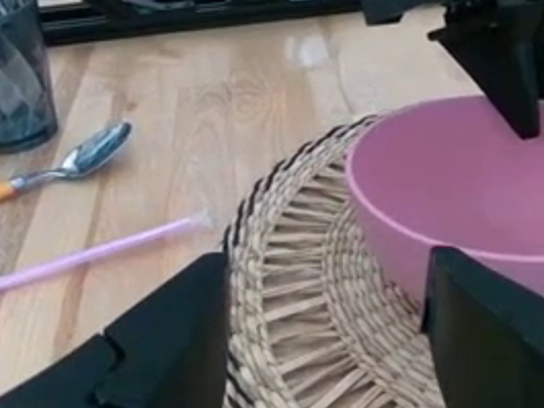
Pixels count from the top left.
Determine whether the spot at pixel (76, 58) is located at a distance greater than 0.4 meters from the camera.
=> yes
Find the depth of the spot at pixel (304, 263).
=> approx. 0.390 meters
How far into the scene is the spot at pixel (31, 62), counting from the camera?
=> approx. 0.502 meters
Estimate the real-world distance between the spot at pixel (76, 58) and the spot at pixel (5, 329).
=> approx. 0.364 meters
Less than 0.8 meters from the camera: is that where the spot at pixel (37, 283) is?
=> yes
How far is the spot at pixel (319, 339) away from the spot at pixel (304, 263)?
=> approx. 0.057 meters
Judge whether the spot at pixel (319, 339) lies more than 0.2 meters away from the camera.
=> yes
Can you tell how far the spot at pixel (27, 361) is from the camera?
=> approx. 0.355 meters
